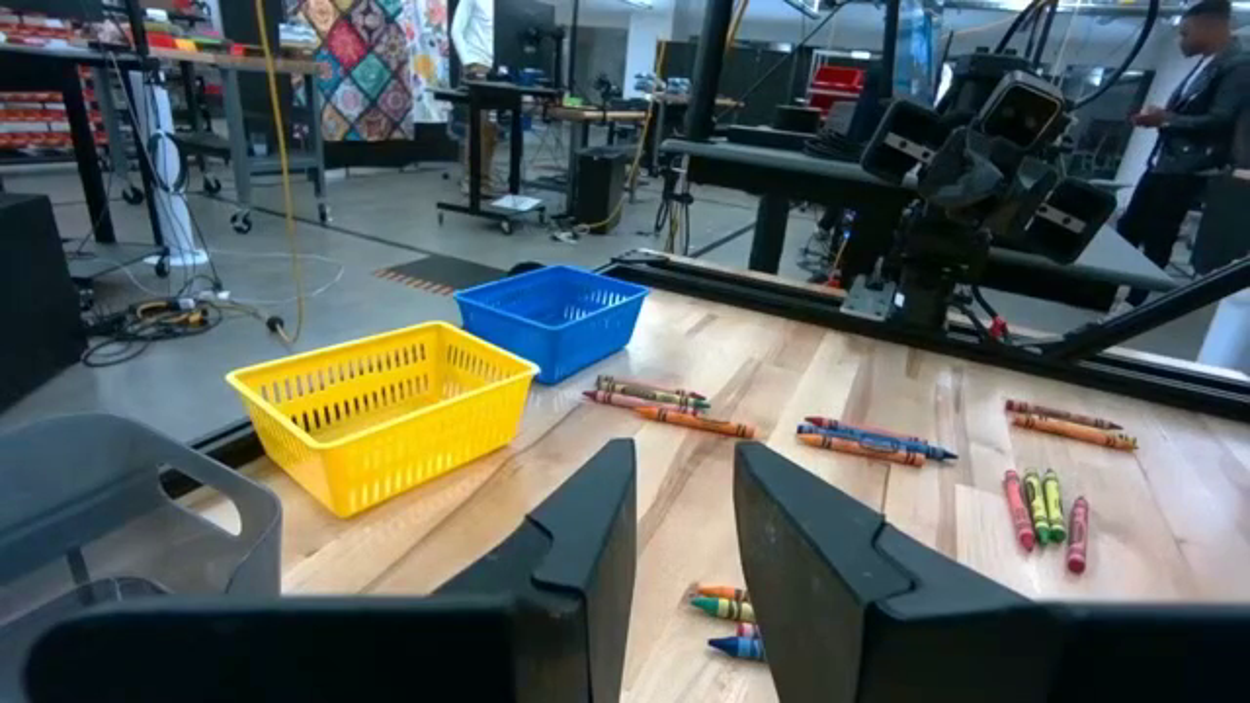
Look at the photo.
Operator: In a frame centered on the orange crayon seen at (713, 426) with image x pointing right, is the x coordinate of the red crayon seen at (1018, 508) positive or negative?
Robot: Positive.
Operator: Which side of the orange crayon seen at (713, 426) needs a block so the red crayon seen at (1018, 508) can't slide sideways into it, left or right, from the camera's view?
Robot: Right.
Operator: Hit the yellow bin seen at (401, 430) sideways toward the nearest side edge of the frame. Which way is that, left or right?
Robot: Left.
